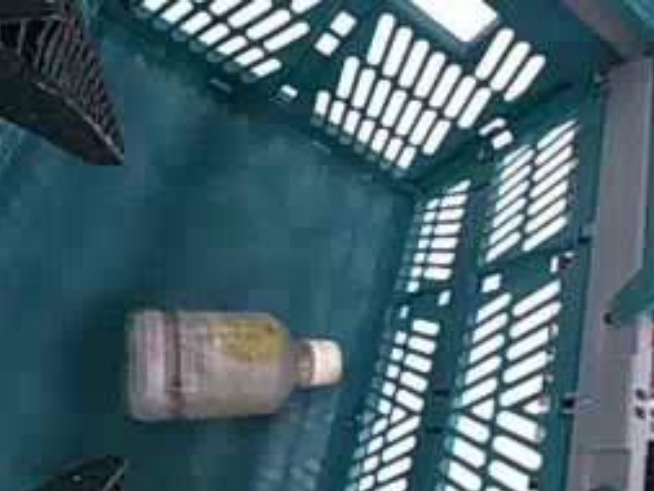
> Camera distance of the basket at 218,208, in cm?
Approximately 41.4 cm
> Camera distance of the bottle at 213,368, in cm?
Approximately 34.0 cm
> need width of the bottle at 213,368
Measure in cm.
Approximately 6.7 cm
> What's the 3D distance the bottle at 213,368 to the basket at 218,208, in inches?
Approximately 5.2 in
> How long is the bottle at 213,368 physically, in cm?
Approximately 14.5 cm
